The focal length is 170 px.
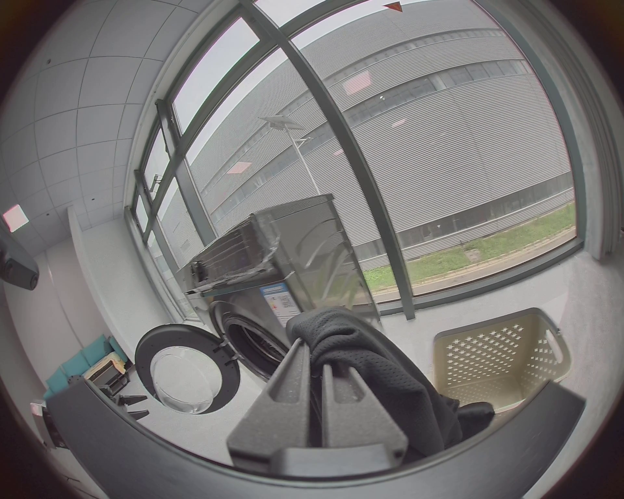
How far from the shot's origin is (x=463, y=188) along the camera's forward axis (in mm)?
658

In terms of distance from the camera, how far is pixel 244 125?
1.020m

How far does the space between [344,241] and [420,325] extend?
0.740 meters

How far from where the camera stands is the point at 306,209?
1.351 feet

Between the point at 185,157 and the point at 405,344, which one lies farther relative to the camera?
the point at 185,157

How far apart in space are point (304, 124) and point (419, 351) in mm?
1385

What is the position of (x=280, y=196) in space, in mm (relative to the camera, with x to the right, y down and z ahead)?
(-215, -352, 1092)

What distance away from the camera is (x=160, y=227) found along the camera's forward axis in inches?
83.48

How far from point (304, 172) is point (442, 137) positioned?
776mm

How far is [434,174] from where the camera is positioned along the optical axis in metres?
0.699

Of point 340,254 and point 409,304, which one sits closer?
point 340,254

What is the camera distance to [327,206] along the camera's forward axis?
1.726ft

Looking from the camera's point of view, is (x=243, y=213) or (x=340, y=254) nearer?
(x=340, y=254)

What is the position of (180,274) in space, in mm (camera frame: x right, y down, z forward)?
(-495, 96, 529)

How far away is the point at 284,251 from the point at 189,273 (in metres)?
0.397

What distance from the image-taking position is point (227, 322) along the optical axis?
48.5 cm

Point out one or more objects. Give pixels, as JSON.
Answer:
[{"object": "basket", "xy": [500, 361]}]

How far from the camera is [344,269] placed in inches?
19.49
